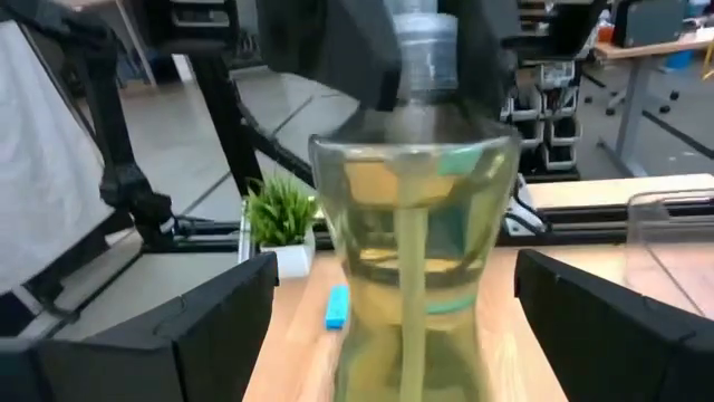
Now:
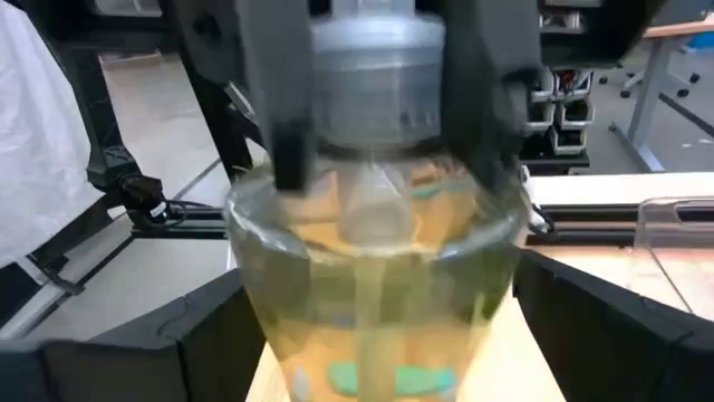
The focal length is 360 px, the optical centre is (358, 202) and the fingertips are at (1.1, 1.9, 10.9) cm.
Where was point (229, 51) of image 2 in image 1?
[294, 52]
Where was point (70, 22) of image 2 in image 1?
[163, 30]
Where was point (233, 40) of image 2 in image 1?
[302, 39]
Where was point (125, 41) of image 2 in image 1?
[198, 48]
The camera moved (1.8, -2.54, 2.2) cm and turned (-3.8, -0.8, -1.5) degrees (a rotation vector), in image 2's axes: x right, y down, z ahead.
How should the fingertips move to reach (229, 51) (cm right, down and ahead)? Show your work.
Same point in image 1: (294, 52)
Lens distortion: small
With the camera's turn undone = (294, 52) rotated by (3.8, 0.8, 1.5) degrees = (302, 22)
Shift in x = 302 - 229 = 73 px
Pixels from centre = 302 - 358 = -56 px
Depth = (focal length × move right - pixels from centre × move ahead) / shift = (360 × 1.8 - (-56) × 2.2) / 73 = (648 - (-123.2)) / 73 = 771.2 / 73 = 10.6 cm
Right of the camera = (x - centre x) × depth / focal length = (229 - 358) × 10.6 / 360 = -3.8 cm
Down from the camera = (y - centre y) × depth / focal length = (51 - 202) × 10.6 / 360 = -4.4 cm
From the fingertips = (right, down, depth) - fingertips = (-3.8, -4.4, 10.6) - (1.1, 1.9, 10.9) = (-4.9, -6.3, -0.3) cm
Between the fingers? no
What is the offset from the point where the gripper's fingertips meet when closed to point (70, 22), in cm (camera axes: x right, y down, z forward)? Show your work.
Same point in image 1: (163, 30)
Lens distortion: small
With the camera's turn undone = (163, 30) rotated by (3.8, 0.8, 1.5) degrees = (168, -4)
Shift in x = 168 - 70 = 98 px
Pixels from centre = 168 - 358 = -190 px
Depth = (focal length × move right - pixels from centre × move ahead) / shift = (360 × 1.8 - (-190) × 2.2) / 98 = (648 - (-418)) / 98 = 1066 / 98 = 10.9 cm
Right of the camera = (x - centre x) × depth / focal length = (70 - 358) × 10.9 / 360 = -8.7 cm
Down from the camera = (y - centre y) × depth / focal length = (22 - 202) × 10.9 / 360 = -5.5 cm
From the fingertips = (right, down, depth) - fingertips = (-8.7, -5.5, 10.9) - (1.1, 1.9, 10.9) = (-9.8, -7.4, 0.0) cm
Between the fingers? no
